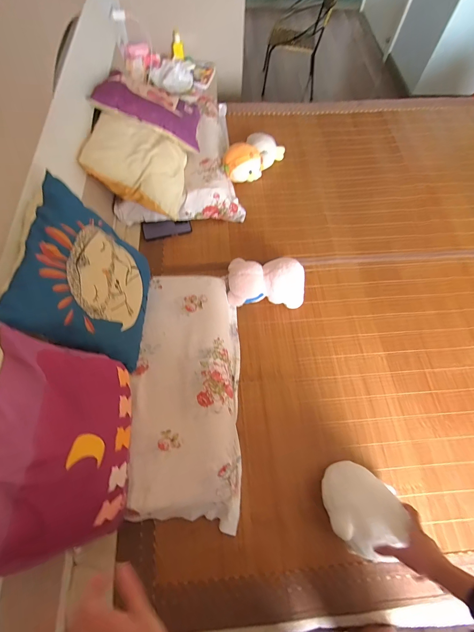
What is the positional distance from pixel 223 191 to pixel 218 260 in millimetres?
255

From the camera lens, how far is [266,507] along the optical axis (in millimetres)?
711

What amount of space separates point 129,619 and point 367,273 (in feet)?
3.332

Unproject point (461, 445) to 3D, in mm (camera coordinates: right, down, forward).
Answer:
(573, 330, 778)

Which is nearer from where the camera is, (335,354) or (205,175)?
(335,354)

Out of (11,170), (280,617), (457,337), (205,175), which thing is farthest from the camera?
(205,175)

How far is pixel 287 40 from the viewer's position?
2098 millimetres

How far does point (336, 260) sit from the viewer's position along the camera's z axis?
3.341 feet

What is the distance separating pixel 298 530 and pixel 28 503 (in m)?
0.558

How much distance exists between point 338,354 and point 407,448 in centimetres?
28.7

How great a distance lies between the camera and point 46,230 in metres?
0.580

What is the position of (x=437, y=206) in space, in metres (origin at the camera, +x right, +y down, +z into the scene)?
(0.744, -0.405, 1.128)

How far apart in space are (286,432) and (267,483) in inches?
4.99

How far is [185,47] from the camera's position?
1625mm

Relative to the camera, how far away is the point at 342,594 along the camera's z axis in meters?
0.648

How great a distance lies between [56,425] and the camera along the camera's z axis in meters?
0.483

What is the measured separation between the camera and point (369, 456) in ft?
2.500

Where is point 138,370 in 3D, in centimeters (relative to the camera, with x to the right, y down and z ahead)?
(-24.8, 13.8, 76.4)

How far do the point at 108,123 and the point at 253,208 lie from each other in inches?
20.78

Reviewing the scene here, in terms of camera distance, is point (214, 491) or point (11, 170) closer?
point (11, 170)

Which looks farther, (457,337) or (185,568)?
(457,337)

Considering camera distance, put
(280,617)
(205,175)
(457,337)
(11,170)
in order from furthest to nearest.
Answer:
(205,175) → (457,337) → (280,617) → (11,170)

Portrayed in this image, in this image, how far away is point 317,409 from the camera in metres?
0.812
